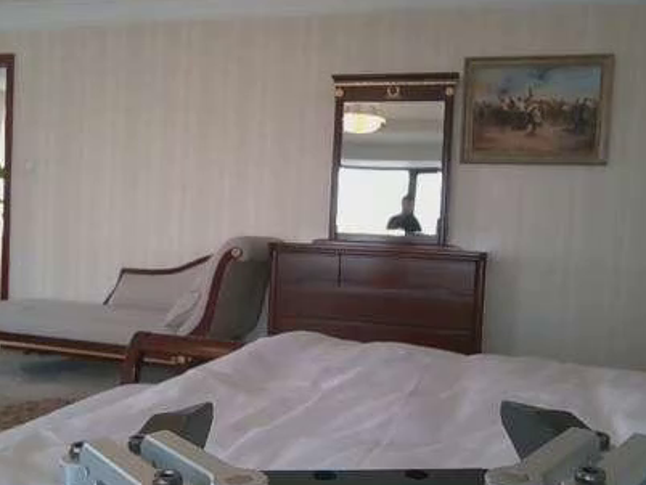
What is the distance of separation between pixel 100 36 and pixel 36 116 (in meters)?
0.711

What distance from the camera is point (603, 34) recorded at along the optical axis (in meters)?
3.491

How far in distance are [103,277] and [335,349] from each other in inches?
116.79

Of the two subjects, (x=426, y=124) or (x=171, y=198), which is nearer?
(x=426, y=124)

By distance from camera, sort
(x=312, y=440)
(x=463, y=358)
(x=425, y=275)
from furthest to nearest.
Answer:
(x=425, y=275) → (x=463, y=358) → (x=312, y=440)

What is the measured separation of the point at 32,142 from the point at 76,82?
0.515 meters

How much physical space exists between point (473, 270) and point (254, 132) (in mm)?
1640

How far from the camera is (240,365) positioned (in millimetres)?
1438

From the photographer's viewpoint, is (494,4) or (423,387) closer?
(423,387)

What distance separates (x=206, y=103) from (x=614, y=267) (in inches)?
103.19

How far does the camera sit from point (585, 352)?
137.92 inches

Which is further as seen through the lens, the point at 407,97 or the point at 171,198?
the point at 171,198

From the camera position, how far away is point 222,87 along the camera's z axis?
13.217 feet

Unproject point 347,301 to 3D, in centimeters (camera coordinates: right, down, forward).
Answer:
(13.3, 31.4, 335.5)

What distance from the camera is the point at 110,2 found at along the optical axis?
4221 mm

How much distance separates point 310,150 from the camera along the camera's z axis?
3.893 m

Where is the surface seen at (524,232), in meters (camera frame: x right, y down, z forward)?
(1.143, -0.057, 3.591)

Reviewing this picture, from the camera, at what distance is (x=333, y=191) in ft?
12.487

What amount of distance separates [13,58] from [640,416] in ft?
14.888

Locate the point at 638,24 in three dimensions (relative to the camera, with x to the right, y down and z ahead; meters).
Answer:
(1.704, -1.174, 3.446)

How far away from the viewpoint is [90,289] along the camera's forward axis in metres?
4.261

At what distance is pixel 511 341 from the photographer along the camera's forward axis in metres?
3.608

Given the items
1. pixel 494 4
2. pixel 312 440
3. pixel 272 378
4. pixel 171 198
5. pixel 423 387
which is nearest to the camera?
pixel 312 440
